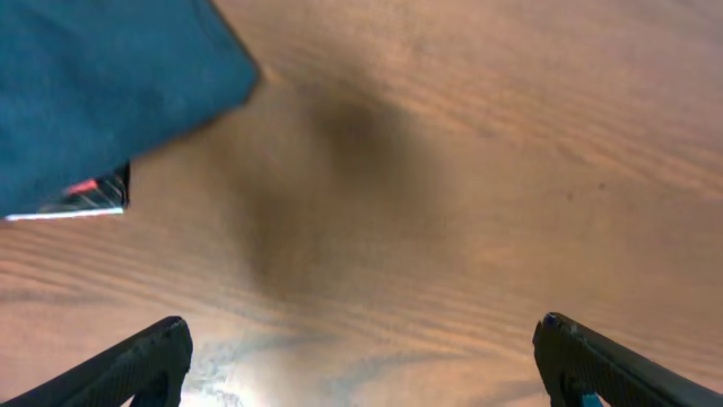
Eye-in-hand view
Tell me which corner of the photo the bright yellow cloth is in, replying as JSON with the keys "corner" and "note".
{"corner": "top left", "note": "The cloth there is dark blue, not bright yellow."}

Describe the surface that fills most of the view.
It is a brown surface with a visible wood grain.

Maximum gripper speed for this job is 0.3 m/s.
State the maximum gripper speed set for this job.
The maximum gripper speed is 0.3 m/s.

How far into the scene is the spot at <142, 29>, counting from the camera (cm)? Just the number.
20.8

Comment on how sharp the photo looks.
The photo is rather soft and blurry, so fine details of the surface are hard to make out.

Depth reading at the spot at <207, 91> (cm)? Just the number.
22.9

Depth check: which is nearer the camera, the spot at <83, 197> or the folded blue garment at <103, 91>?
folded blue garment

